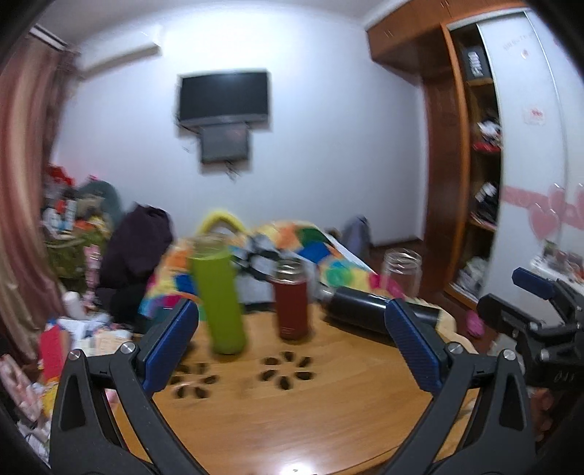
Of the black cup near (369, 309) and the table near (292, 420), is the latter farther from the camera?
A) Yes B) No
B
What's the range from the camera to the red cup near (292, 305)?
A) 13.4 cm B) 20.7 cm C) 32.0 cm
C
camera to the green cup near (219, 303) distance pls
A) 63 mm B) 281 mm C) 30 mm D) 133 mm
B
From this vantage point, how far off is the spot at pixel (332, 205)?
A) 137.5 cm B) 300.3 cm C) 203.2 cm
C
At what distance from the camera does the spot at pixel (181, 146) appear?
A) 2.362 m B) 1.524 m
B
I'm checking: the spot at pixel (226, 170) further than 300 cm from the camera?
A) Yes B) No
B
